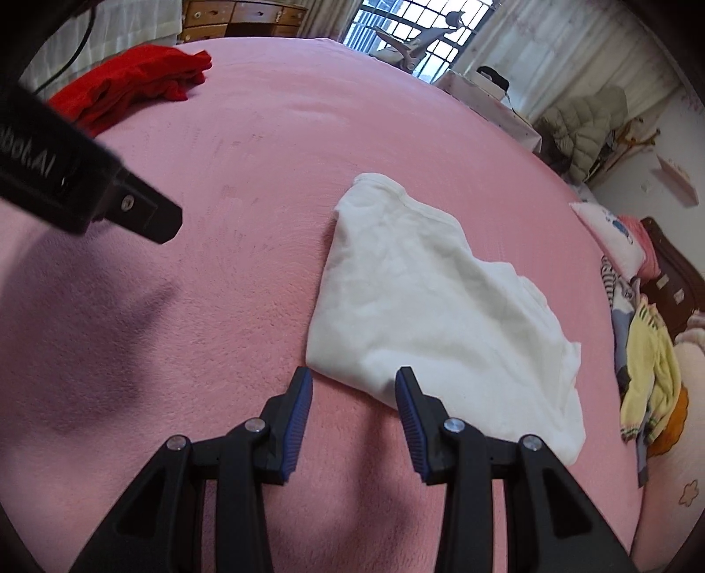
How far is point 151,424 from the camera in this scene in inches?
3.76

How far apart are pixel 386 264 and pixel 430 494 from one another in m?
0.148

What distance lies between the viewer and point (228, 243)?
0.501ft

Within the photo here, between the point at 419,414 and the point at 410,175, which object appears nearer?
the point at 419,414

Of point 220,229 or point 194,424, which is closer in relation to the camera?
point 194,424

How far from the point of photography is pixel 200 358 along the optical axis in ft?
0.395

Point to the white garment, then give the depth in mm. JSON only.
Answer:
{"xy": [441, 318], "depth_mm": 175}

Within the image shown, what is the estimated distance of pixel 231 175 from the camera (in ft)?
0.578

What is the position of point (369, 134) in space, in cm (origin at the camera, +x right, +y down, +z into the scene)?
(1.9, -20.1, 28.0)

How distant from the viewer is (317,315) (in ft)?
0.476

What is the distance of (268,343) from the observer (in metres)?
0.138

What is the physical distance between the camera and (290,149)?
0.214 metres

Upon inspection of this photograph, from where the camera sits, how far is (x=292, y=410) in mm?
90

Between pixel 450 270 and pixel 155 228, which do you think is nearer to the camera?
pixel 155 228

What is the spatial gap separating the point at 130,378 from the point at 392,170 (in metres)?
0.280

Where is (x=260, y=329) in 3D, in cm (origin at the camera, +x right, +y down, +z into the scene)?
(-4.9, 1.3, 13.9)

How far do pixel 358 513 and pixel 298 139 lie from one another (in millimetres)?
295

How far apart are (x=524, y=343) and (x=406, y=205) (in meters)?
0.153
